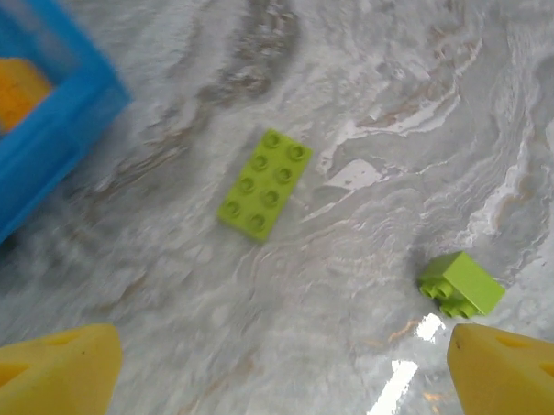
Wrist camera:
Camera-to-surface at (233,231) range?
It's about 9in away.

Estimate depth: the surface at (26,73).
Looks like 8in.

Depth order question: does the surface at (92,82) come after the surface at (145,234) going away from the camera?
no

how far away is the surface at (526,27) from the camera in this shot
11in or so.

